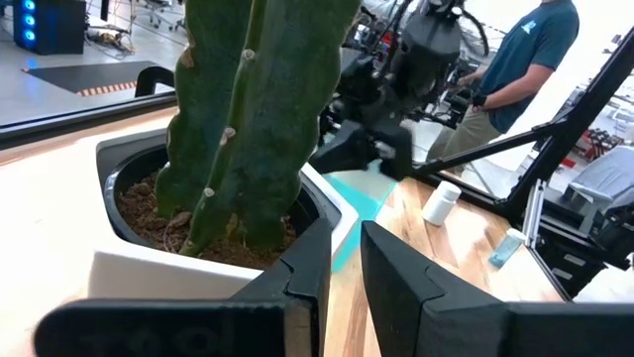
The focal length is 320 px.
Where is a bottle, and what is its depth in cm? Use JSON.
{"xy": [513, 239], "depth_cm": 50.3}
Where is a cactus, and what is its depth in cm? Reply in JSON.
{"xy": [241, 144], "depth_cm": 13.8}
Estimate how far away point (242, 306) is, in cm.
3.5
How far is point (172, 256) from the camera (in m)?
0.122
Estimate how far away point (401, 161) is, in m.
0.338
